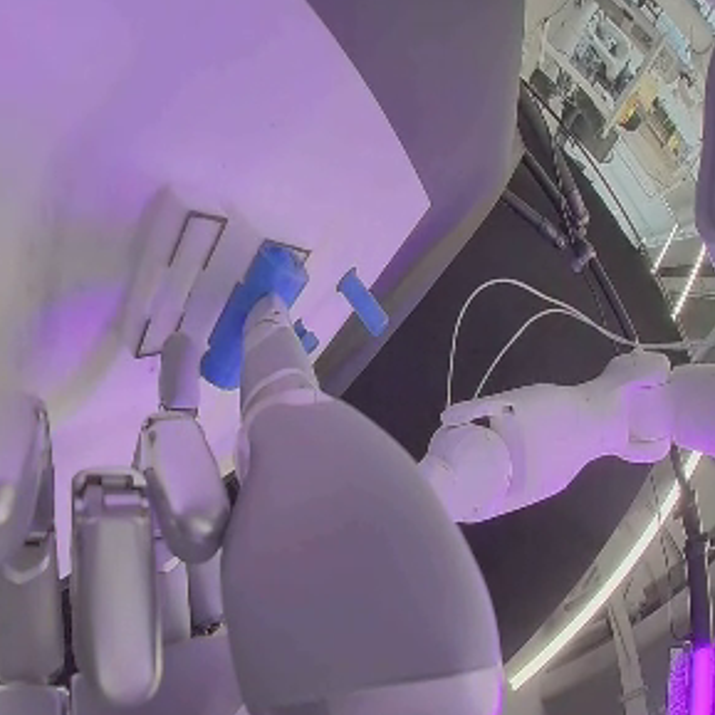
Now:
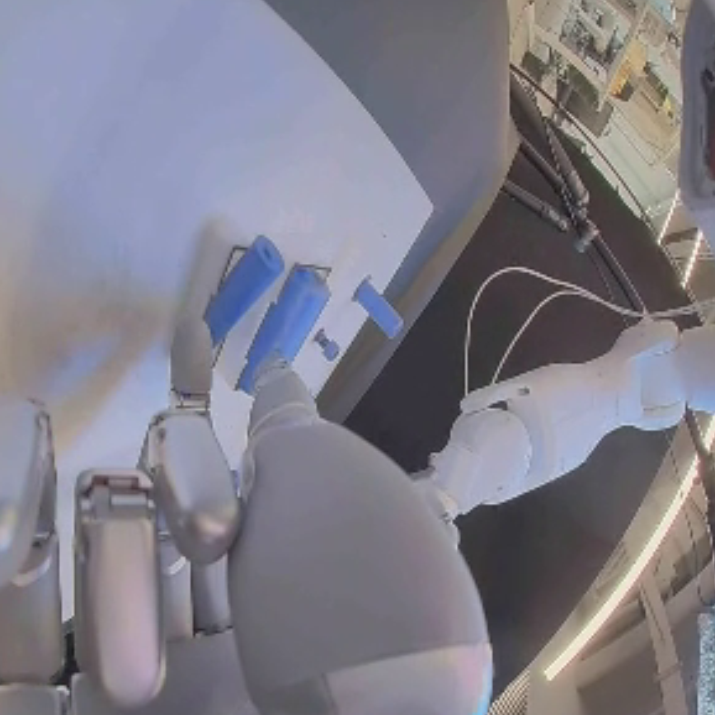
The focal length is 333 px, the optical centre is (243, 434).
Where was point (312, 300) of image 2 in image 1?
[289, 284]
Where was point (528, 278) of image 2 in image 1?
[520, 292]
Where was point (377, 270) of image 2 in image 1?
[364, 262]
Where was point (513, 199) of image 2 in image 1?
[511, 210]
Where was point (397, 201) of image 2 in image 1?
[391, 193]
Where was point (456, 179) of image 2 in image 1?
[456, 179]
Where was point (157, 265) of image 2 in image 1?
[99, 229]
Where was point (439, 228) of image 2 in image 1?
[434, 228]
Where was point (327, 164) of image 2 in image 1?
[313, 133]
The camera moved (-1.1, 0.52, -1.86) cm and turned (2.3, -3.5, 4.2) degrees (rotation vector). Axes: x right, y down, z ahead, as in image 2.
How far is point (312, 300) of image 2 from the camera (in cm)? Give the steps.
Match in image 1: (289, 284)
Lens distortion: too large to triangulate
Depth by eye ~ 15.1 cm
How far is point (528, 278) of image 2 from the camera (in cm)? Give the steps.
Match in image 1: (520, 292)
Lens distortion: too large to triangulate
Depth by eye ~ 52.3 cm
